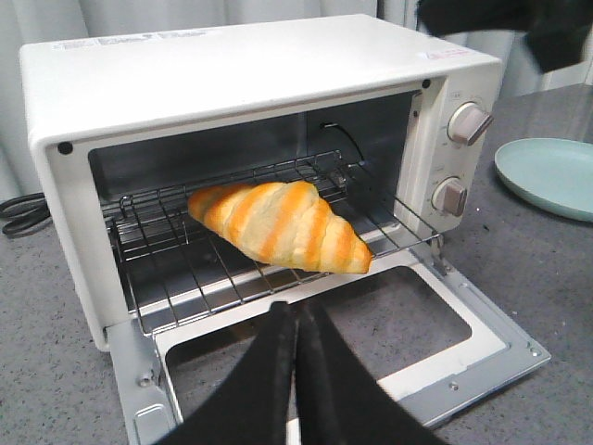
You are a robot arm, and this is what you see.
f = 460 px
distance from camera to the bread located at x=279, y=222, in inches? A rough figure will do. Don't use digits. thirteen inches
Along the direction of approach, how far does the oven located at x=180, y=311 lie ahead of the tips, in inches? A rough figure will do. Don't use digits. eight inches
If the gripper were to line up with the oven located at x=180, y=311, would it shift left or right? left
